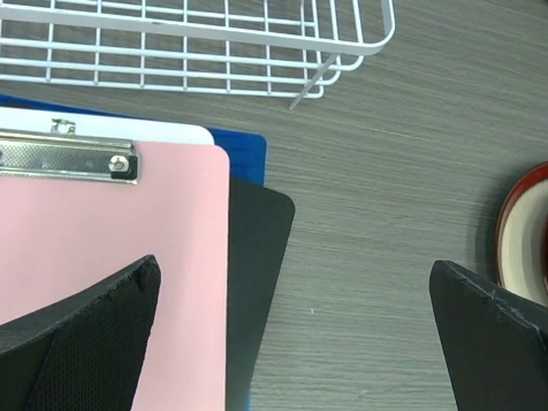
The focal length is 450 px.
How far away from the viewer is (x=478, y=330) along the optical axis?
108 mm

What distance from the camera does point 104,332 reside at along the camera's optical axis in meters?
0.109

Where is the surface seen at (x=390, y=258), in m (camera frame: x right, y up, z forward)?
(0.092, -0.042, 0.350)

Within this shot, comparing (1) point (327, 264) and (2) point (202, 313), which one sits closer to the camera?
(2) point (202, 313)

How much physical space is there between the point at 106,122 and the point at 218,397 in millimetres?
193

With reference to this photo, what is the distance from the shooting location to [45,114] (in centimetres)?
30.5

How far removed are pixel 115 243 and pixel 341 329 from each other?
167 mm

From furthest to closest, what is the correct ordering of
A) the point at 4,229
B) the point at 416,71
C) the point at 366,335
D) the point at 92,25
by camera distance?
the point at 416,71 > the point at 366,335 > the point at 4,229 > the point at 92,25

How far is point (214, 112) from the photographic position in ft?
1.152

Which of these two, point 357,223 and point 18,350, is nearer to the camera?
point 18,350

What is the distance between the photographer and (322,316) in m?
0.328

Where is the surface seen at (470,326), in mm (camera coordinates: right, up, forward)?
(51, -32, 113)

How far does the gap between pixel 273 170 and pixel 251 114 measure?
0.159 feet

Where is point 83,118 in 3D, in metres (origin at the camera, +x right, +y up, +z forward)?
(-0.125, 0.058, 0.309)

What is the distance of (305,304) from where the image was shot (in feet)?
1.074

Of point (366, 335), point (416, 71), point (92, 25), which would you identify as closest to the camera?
point (92, 25)

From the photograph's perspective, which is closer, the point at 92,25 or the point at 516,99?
the point at 92,25

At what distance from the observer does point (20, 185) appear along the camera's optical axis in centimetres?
28.6

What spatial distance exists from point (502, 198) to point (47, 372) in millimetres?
390

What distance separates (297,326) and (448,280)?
8.10 inches

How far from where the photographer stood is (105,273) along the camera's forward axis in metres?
0.286

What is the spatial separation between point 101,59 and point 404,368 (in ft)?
1.052

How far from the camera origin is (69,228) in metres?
0.287
